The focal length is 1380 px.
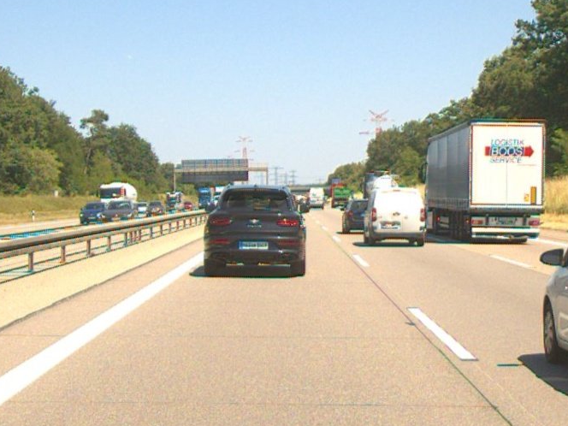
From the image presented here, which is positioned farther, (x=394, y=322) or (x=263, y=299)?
(x=263, y=299)

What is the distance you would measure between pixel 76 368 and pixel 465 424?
13.8 ft

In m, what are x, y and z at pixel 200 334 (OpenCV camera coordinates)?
(-0.93, 1.29, 15.51)

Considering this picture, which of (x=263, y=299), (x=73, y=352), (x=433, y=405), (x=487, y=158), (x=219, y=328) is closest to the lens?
(x=433, y=405)

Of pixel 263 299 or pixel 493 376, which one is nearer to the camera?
pixel 493 376

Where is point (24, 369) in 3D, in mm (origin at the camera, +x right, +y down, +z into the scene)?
(-2312, 1320, 12355)

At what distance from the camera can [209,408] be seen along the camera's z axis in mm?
10048

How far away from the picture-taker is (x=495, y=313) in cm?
1861

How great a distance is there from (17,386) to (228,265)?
14082mm

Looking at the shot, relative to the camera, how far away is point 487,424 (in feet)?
31.2

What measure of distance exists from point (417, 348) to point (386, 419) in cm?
471

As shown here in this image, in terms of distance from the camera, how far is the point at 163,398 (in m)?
10.6

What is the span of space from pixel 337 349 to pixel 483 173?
3246 cm

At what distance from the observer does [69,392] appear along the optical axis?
10908mm

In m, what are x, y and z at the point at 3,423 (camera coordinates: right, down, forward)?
(-1.88, 1.35, 9.37)

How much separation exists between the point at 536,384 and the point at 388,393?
55.6 inches

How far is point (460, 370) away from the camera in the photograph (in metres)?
12.4

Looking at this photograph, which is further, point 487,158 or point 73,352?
point 487,158

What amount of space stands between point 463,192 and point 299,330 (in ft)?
110

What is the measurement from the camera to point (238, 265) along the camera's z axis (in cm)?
2500

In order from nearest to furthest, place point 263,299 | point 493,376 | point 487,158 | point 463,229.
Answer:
point 493,376 < point 263,299 < point 487,158 < point 463,229

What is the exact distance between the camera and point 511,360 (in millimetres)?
13247

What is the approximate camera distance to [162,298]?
2091 centimetres
